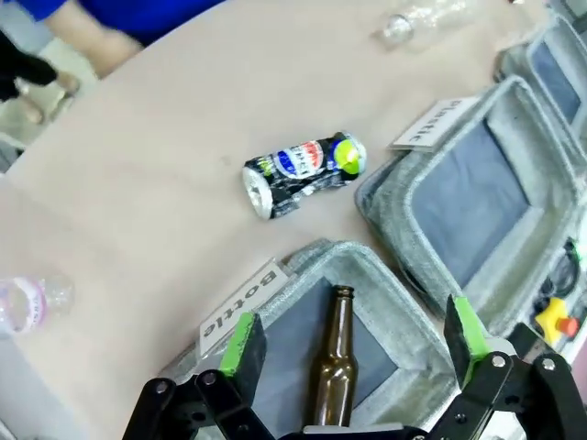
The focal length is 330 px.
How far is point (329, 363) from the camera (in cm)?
32.3
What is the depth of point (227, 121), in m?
0.37
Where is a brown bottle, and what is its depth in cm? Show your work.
Location: (335, 368)
Edge pixels: (317, 354), (355, 357)
Apparent size = √((355 - 317)² + (357 - 354)²) = 38 px
Actual size ≈ 4.0 cm
Distance from the camera = focal length · actual size / apparent size = 330 · 4.0 / 38 = 34.7 cm
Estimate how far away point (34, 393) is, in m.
0.30
